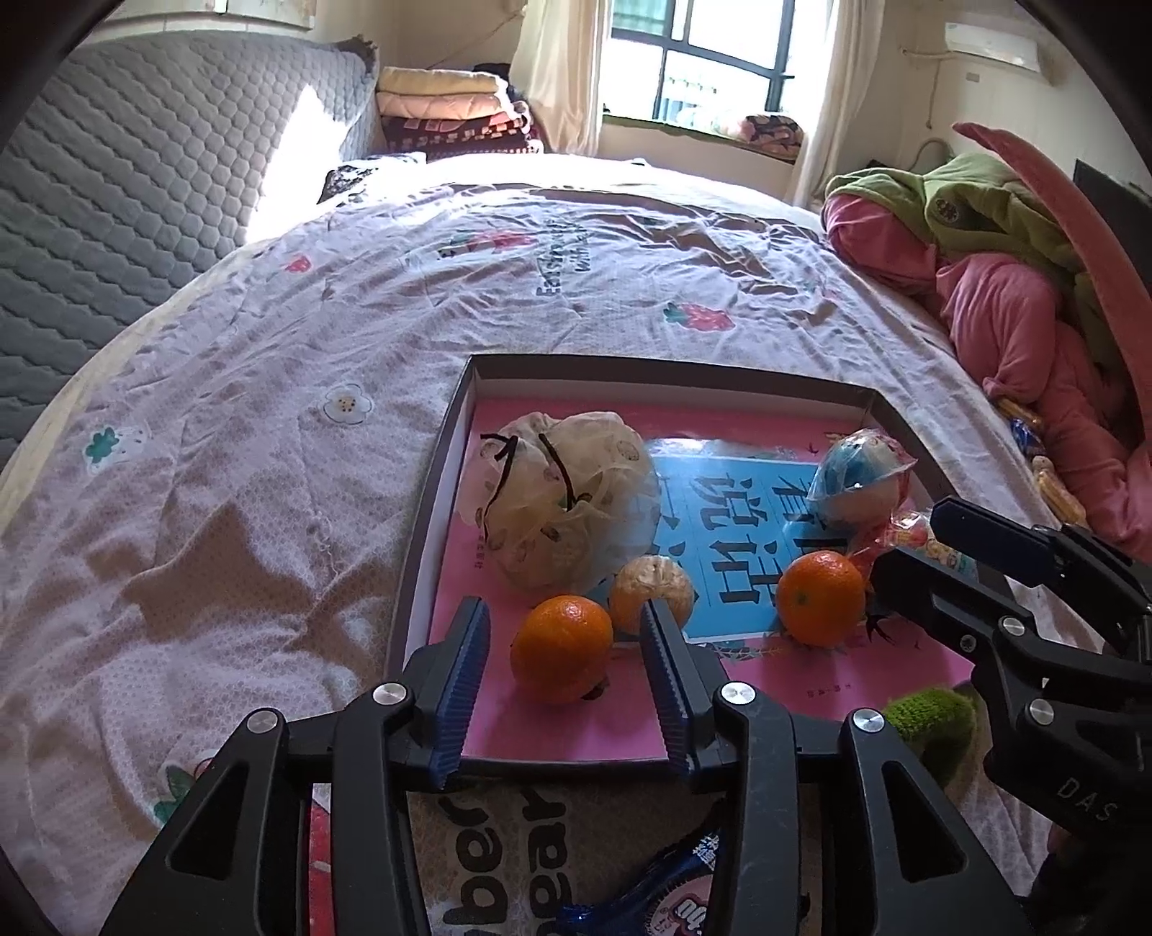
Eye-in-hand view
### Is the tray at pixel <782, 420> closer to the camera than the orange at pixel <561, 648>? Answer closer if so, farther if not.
Farther

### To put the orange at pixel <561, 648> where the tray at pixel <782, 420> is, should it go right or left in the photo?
Right

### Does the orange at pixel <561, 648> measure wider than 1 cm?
Yep

